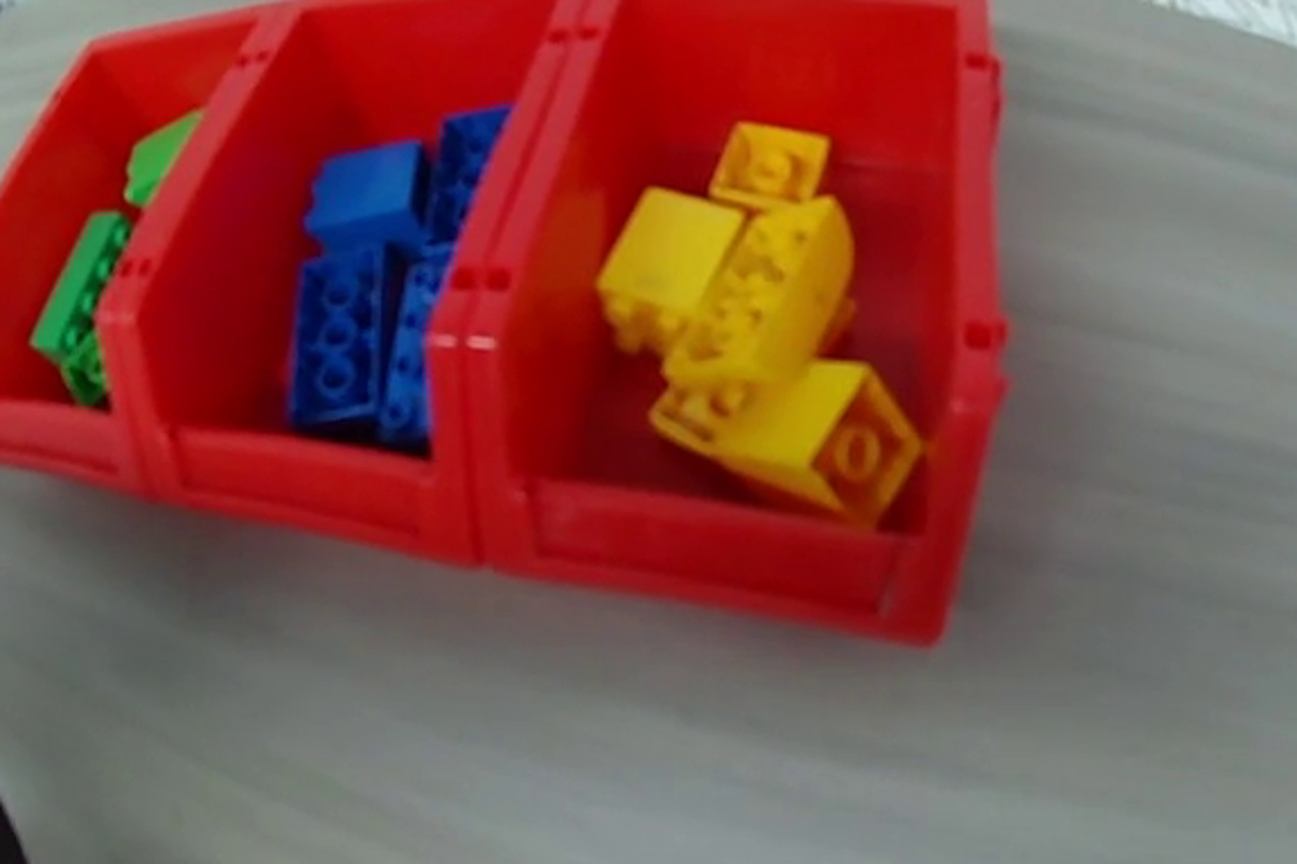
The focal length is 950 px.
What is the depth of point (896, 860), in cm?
22.9
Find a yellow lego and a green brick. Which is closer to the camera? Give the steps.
Yellow lego: at (677, 237), depth: about 27.1 cm
Green brick: at (64, 323), depth: about 31.0 cm
Comparison: 27.1 < 31.0
Closer: yellow lego
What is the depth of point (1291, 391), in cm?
25.7
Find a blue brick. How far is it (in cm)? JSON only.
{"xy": [470, 134], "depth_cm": 32.0}
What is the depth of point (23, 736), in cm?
28.3
